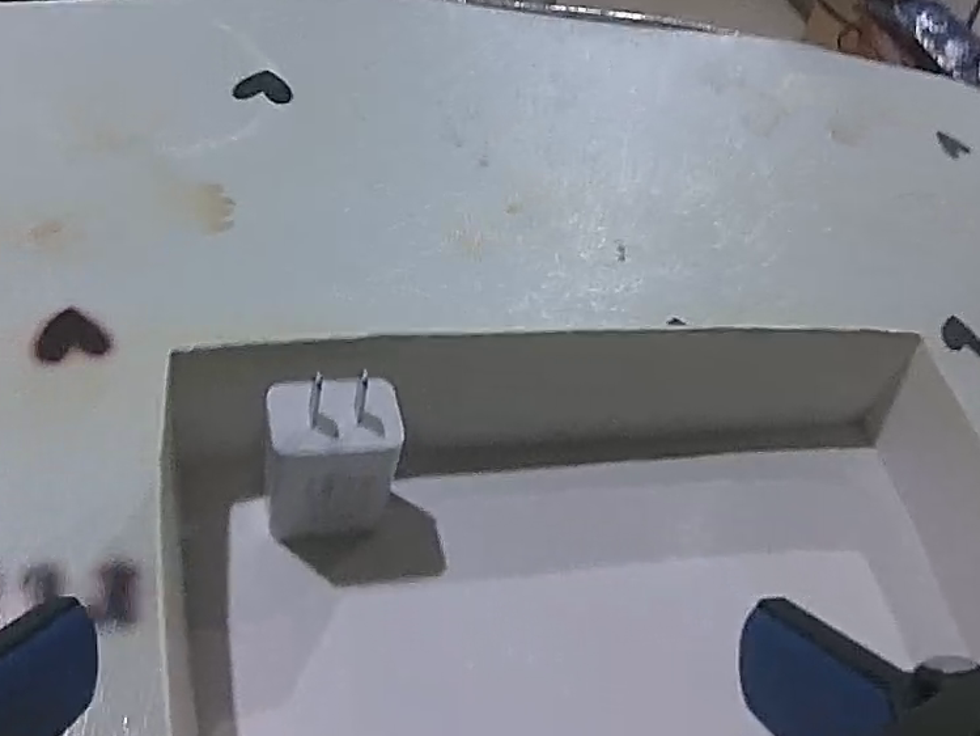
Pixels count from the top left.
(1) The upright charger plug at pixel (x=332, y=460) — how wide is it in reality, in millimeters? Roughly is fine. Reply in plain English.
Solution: Just about 37 millimetres.
